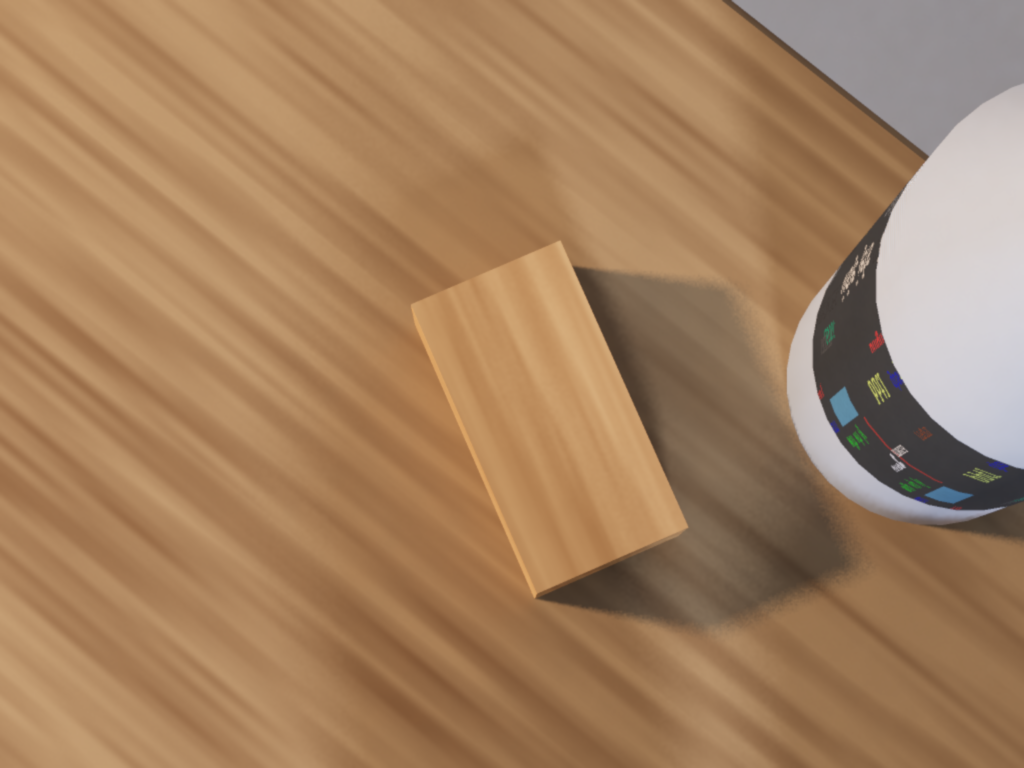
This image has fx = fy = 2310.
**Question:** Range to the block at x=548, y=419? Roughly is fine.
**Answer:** About 46 cm

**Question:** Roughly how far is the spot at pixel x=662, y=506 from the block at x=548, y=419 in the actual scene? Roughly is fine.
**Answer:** About 3 cm

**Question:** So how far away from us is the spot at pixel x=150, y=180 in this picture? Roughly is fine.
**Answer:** About 49 cm

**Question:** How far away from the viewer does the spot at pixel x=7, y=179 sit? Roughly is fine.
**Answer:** About 49 cm

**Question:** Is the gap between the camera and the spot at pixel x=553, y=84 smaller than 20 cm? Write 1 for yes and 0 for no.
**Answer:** 0

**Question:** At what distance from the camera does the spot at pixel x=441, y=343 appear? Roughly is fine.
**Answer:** About 46 cm

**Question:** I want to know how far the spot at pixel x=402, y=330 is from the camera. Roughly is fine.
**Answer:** About 49 cm

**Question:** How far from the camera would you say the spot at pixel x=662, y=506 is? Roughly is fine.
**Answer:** About 46 cm

